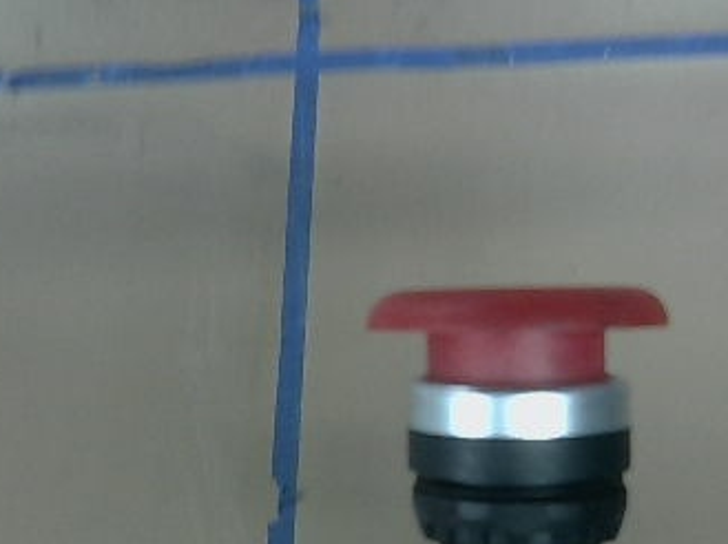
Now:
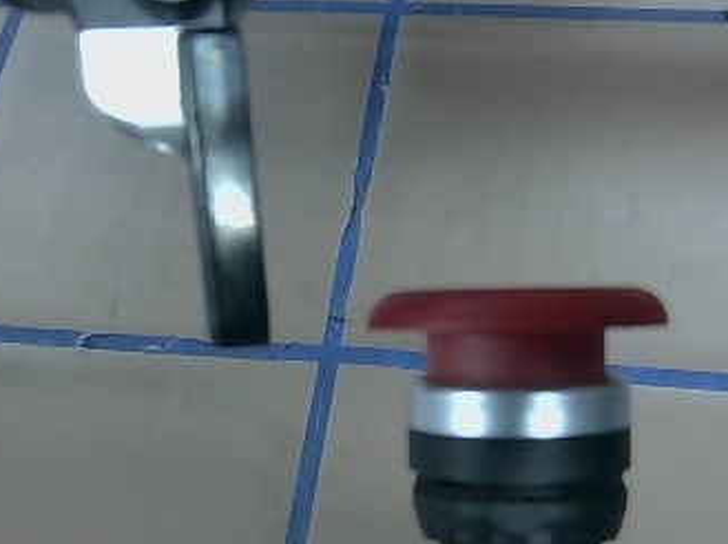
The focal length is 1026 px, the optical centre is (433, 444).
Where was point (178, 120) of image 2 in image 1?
moved
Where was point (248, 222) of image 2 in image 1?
moved
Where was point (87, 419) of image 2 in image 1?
[25, 177]
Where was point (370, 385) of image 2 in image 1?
[360, 97]
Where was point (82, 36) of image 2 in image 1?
moved
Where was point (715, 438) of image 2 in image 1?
out of view
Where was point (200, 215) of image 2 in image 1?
moved
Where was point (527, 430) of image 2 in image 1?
moved
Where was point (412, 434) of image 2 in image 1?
moved
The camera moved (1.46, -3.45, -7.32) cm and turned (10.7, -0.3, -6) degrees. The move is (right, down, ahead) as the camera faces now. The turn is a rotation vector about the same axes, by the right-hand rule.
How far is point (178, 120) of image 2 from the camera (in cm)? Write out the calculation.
In image 1: it moved, so can't triangulate
Estimated depth ≈ 12.7 cm
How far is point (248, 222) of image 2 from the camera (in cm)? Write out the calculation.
In image 1: it moved, so can't triangulate
Estimated depth ≈ 12.8 cm
